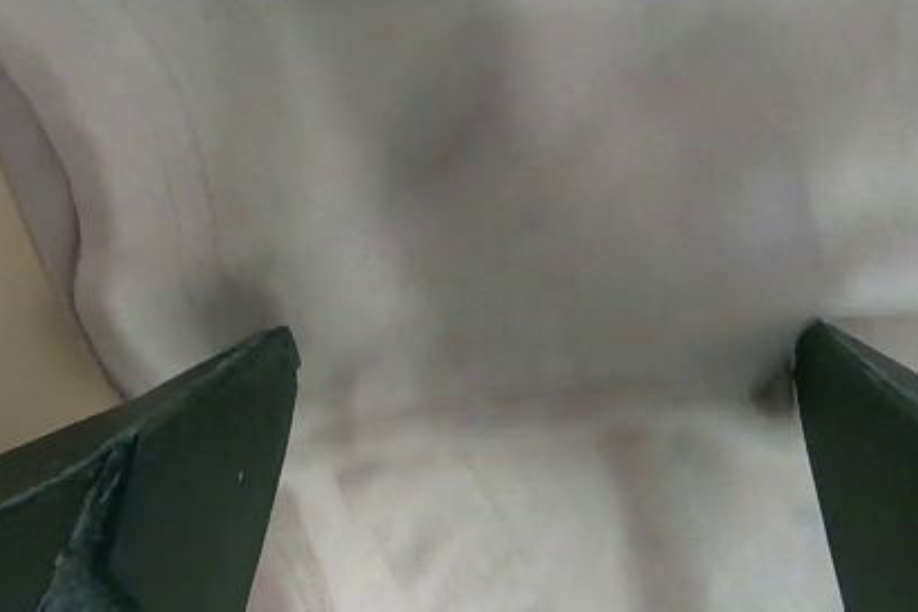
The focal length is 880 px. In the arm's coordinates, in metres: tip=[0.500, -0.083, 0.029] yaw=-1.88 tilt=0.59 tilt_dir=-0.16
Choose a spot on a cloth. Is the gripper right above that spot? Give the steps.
Cloth: pixel (546, 52)
Spot straight below the gripper: (541, 348)
Offset right in the image ~ 0.001 m
Offset up in the image ~ 0.049 m
Image right, in the arm's axes = (cos(yaw), sin(yaw)) = (cos(-1.88), sin(-1.88)) = (-0.304, -0.953)
Image up, in the arm's axes = (-sin(yaw), cos(yaw)) = (0.953, -0.304)
Move = offset right * image right + offset up * image up = 0.001 * (-0.304, -0.953) + 0.049 * (0.953, -0.304) = (0.046, -0.016) m
Target = tip + move = (0.500, -0.083) + (0.046, -0.016) = (0.546, -0.099) m
Length of the move = sqrt(0.046**2 + (-0.016)**2) = 0.049 m
Lined up (within 0.02 m)? 0.049 >= 0.02, so no
